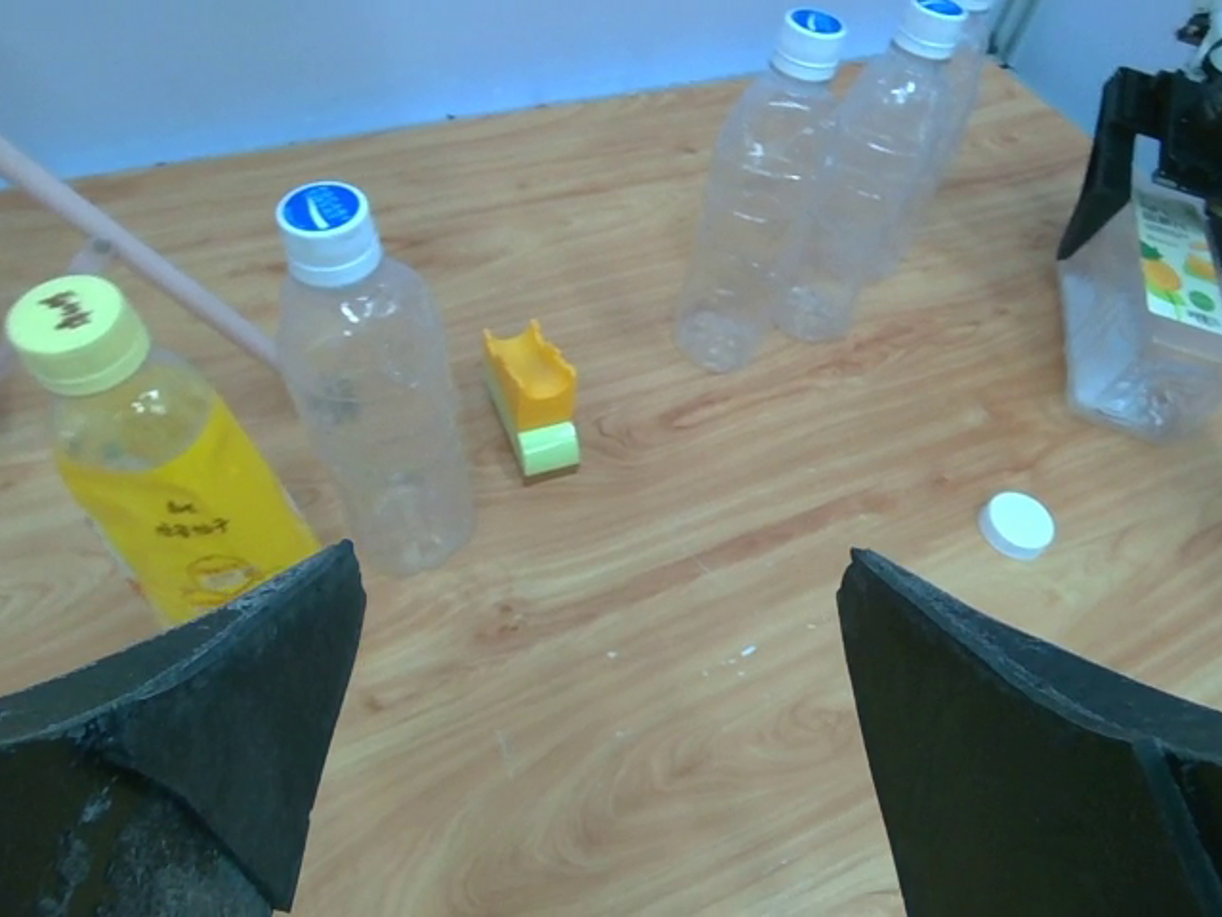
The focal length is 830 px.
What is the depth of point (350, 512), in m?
0.378
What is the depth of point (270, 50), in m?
0.594
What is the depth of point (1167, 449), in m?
0.541
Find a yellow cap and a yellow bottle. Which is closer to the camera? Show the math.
Yellow cap: pixel (73, 325), depth: about 21.2 cm
Yellow bottle: pixel (180, 495), depth: about 25.3 cm
Comparison: 21.2 < 25.3
Closer: yellow cap
